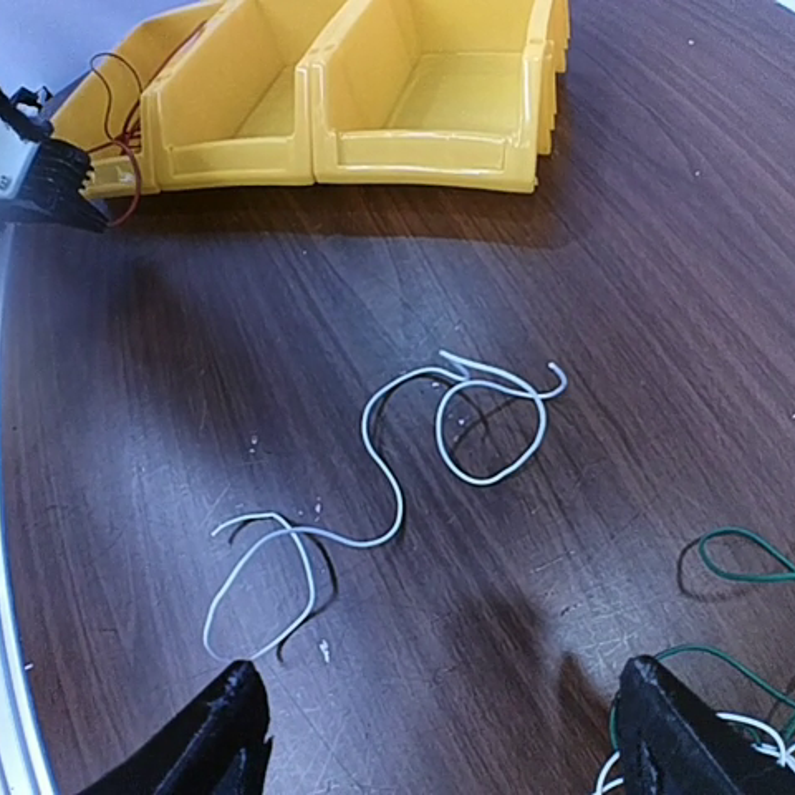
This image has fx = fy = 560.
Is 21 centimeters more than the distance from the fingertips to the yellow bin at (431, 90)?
No.
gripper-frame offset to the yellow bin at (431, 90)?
0.4 centimeters left, 13.8 centimeters up, 33.5 centimeters forward.
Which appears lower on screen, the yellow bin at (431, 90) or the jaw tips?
The jaw tips.
